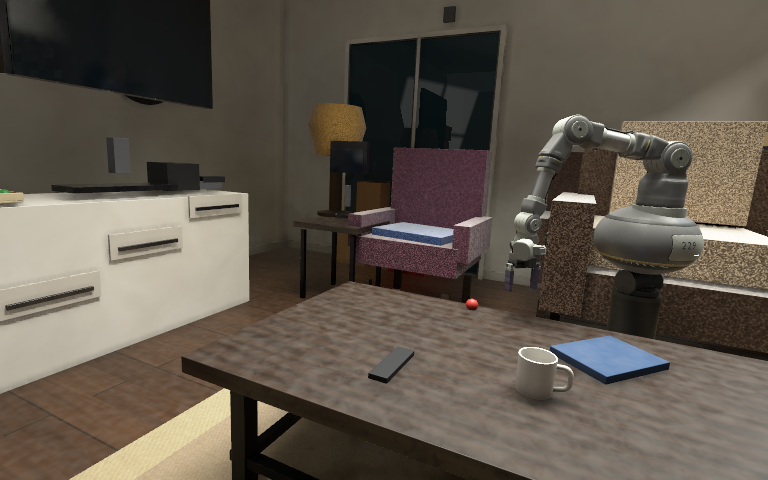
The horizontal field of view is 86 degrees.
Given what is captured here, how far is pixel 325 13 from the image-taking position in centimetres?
405.8

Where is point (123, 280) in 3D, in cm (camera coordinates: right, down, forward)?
(-128.5, 20.0, 203.2)

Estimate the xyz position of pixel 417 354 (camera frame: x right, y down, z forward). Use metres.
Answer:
(0.090, 0.308, 1.106)

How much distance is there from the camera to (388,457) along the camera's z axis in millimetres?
1357

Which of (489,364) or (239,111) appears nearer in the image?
(489,364)

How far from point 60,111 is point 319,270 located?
2.140m

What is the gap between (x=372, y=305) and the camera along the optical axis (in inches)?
57.93

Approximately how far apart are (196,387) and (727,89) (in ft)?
12.140

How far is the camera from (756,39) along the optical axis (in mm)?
2706

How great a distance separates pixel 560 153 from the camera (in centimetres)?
134.8

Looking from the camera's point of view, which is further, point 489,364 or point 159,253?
point 159,253

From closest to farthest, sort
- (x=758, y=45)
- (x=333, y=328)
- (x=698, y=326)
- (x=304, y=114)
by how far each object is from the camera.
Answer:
(x=333, y=328), (x=698, y=326), (x=758, y=45), (x=304, y=114)

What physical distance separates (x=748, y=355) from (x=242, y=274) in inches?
121.50

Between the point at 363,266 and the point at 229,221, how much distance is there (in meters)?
1.585

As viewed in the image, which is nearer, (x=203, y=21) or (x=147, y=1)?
(x=147, y=1)

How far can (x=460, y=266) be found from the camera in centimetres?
252.3

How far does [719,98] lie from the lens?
283.1 cm

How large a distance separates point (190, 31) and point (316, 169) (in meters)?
2.156

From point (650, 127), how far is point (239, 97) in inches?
131.24

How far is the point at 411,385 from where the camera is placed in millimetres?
949

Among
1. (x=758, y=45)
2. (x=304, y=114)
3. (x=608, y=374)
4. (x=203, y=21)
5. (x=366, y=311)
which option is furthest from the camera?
(x=304, y=114)

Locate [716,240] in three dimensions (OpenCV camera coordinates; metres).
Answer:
(1.380, 0.002, 1.709)

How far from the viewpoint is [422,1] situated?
362.6 cm
